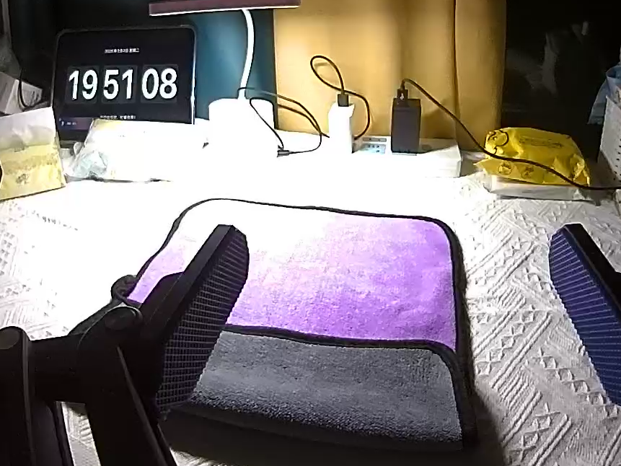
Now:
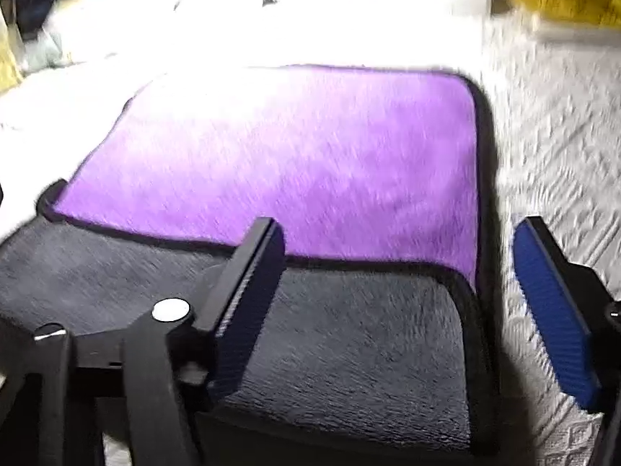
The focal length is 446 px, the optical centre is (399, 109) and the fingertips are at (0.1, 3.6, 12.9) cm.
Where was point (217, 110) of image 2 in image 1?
[257, 238]
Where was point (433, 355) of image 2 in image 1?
[433, 392]
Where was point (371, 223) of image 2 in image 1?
[384, 319]
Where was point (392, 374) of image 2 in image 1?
[408, 402]
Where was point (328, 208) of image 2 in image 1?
[353, 309]
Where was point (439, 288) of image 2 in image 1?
[433, 355]
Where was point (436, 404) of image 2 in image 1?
[439, 416]
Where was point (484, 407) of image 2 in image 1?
[468, 420]
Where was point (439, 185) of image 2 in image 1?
[428, 296]
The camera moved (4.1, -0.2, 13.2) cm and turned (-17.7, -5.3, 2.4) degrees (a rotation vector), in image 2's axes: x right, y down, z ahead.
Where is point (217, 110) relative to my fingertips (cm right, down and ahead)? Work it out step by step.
In image 1: (257, 238)
Lens distortion: significant, but it mostly cancels in the depth
Corrected for the turn = (257, 238) rotated by (17.7, 5.3, -2.4) degrees = (309, 100)
Shift in x = 309 − 217 = 92 px
Pixels from centre = 309 − 399 = -90 px
Depth = (focal length × move right − pixels from centre × move ahead) / shift = (446 × 4.1 − (-90) × 13.2) / 92 = (1828.6 − (-1188)) / 92 = 3016.6 / 92 = 32.8 cm
Right of the camera ≈ -14.2 cm
Down from the camera ≈ 0.1 cm
From the fingertips = (right, down, depth) − fingertips = (-14.2, 0.1, 32.8) − (0.1, 3.6, 12.9) = (-14.3, -3.5, 19.9) cm
Is that point where the fingertips would close? no
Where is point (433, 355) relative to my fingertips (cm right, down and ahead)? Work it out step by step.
In image 1: (433, 392)
Lens distortion: too large to triangulate
Depth by eye ≈ 16.7 cm
Right of the camera ≈ 1.4 cm
Down from the camera ≈ 10.4 cm
From the fingertips = (right, down, depth) − fingertips = (1.4, 10.4, 16.7) − (0.1, 3.6, 12.9) = (1.3, 6.8, 3.8) cm
Is that point where the fingertips would close? no
